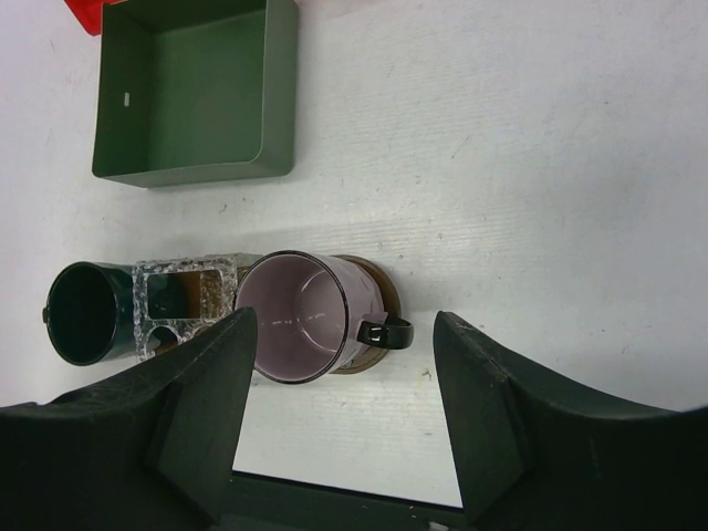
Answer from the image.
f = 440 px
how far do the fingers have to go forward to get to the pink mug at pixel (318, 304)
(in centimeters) About 13.2 cm, forward only.
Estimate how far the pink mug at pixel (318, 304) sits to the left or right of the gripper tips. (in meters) 0.026 m left.
